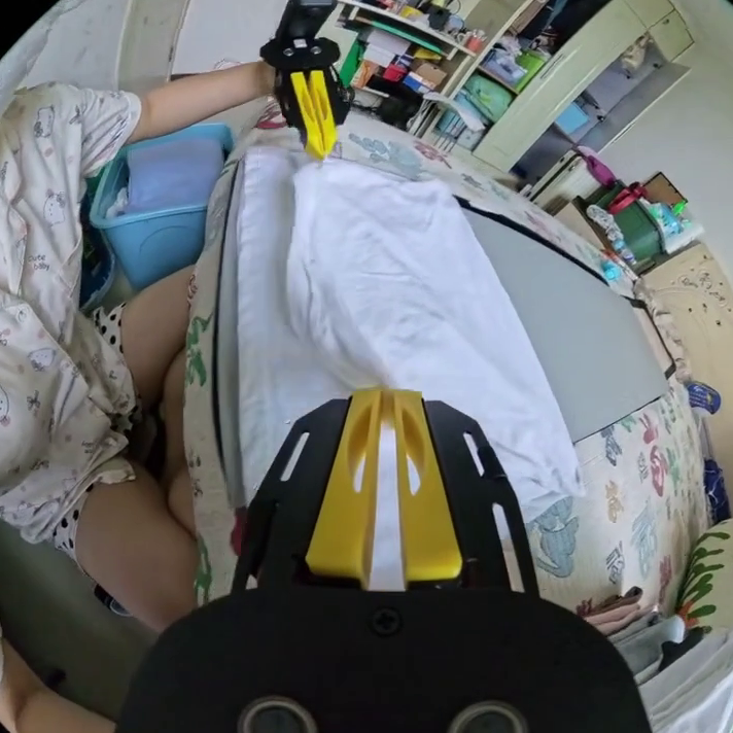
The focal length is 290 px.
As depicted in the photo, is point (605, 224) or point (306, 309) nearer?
point (306, 309)

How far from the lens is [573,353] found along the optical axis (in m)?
0.431

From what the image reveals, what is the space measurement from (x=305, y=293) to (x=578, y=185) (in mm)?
2531

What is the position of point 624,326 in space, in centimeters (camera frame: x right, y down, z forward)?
(87.9, -16.5, 75.1)

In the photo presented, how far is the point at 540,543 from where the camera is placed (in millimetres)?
254

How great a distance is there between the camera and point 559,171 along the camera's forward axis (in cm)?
172.2

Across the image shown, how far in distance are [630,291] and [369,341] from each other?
1.749 m

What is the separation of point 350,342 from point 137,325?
40.1cm

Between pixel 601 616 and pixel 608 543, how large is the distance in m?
0.121

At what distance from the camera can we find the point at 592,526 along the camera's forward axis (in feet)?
0.958

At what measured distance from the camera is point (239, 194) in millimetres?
306

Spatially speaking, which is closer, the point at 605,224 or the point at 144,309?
the point at 144,309

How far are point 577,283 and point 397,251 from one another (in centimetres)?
58.7

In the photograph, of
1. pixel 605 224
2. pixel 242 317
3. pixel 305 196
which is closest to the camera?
pixel 242 317

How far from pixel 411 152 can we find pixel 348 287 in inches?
20.67

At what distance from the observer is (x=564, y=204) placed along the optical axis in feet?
5.861

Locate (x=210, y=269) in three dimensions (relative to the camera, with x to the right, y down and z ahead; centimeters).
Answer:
(-19.1, -12.1, 32.1)

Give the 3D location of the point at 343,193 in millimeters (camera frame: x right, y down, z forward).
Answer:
(-35, -242, 369)

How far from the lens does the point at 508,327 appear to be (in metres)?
0.368

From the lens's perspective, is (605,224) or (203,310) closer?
(203,310)

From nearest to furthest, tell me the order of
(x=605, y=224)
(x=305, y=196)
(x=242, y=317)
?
1. (x=242, y=317)
2. (x=305, y=196)
3. (x=605, y=224)

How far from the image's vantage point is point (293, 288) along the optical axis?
0.268m

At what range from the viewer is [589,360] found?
45.6 centimetres
